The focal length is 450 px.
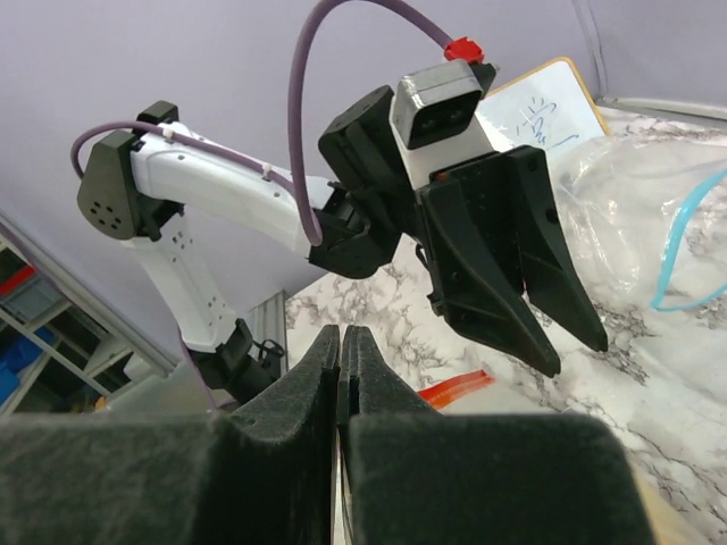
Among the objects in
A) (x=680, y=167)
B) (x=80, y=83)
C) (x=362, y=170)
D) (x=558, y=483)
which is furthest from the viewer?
(x=80, y=83)

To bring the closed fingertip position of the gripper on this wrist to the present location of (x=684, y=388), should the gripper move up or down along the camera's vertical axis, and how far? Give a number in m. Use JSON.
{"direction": "down", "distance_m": 0.079}

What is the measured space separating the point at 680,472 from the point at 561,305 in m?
0.193

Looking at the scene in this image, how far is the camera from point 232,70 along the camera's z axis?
28.86 inches

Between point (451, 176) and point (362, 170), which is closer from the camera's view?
point (451, 176)

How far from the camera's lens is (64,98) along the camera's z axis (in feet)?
2.311

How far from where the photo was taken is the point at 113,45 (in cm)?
68.4

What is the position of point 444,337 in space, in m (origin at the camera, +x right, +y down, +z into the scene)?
(0.103, 0.082, 0.582)

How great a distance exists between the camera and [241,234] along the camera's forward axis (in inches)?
34.65

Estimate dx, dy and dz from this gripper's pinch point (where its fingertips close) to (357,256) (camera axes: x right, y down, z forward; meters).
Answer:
(0.000, -0.034, 0.240)

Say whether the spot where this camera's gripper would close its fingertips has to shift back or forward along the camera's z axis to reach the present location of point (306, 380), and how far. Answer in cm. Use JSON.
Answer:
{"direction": "back", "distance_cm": 5.6}

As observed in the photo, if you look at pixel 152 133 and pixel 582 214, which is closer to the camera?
pixel 152 133

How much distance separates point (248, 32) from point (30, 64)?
0.333 m

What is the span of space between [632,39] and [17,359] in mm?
2806

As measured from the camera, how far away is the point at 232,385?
2.145 feet

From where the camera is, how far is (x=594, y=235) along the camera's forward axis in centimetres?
44.4

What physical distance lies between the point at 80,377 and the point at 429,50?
247.9 cm

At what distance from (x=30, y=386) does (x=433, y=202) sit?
261.9 centimetres

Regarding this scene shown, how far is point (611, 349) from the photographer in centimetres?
44.0

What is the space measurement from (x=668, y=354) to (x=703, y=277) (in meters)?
0.101

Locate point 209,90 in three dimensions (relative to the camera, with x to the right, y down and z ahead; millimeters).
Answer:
(-260, -307, 740)

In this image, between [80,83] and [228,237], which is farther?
[228,237]

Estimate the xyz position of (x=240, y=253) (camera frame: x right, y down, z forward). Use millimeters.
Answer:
(-252, -42, 900)

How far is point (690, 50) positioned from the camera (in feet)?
2.049

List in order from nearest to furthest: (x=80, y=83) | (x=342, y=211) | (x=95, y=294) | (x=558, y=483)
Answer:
(x=558, y=483) < (x=342, y=211) < (x=80, y=83) < (x=95, y=294)

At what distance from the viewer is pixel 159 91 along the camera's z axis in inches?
28.56

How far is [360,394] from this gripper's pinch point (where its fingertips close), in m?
0.064
